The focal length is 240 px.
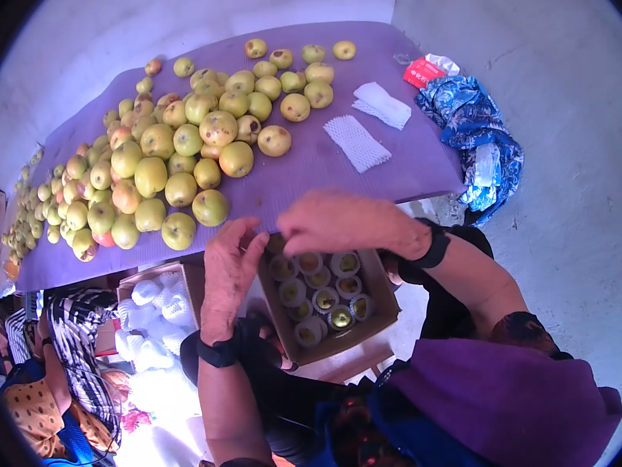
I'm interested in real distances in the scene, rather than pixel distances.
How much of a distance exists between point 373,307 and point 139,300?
0.674 m

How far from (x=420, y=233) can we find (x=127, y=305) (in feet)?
2.370

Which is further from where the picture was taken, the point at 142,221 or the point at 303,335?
the point at 303,335

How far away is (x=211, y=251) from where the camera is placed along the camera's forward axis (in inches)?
10.85

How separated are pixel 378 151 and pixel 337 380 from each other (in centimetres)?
67.7

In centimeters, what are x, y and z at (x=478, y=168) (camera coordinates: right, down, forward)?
(33.0, -12.9, 37.5)

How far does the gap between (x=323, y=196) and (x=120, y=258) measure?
17.79 inches

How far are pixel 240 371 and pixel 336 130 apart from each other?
445 mm

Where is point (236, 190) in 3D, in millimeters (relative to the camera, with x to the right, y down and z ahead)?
(-137, -78, 418)

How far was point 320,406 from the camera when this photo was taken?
324 mm

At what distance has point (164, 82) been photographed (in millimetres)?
581

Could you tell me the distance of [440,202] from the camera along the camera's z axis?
2.620ft

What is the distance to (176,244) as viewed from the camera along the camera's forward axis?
0.353m

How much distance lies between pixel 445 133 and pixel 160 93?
81.7 cm

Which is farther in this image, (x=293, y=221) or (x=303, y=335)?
(x=303, y=335)

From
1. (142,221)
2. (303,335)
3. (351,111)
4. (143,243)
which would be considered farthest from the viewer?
(303,335)

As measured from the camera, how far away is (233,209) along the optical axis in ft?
1.338

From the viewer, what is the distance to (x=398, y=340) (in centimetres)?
70.8

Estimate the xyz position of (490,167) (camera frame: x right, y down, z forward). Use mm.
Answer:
(357, -132, 363)

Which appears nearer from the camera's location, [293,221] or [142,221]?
[293,221]

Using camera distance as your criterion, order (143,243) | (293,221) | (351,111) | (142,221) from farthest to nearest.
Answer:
(351,111) → (143,243) → (142,221) → (293,221)

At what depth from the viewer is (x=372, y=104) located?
448mm

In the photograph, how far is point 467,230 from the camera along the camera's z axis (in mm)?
344
